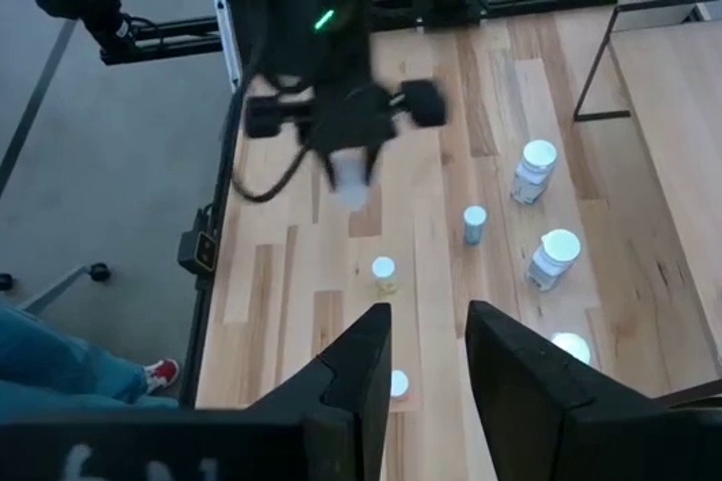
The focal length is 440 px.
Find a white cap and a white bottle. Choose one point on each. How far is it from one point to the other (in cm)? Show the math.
White cap: at (385, 264), depth ~ 51.5 cm
White bottle: at (538, 161), depth ~ 52.5 cm
Gap across the image ~ 22.1 cm
Depth gap = 52.5 - 51.5 = 1.0 cm
Distance = sqrt(gap across the image**2 + depth gap**2) = sqrt(22.1**2 + 1.0**2) = 22.1 cm
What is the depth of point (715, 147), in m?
0.430
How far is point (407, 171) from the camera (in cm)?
64.4
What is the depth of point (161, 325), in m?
1.549
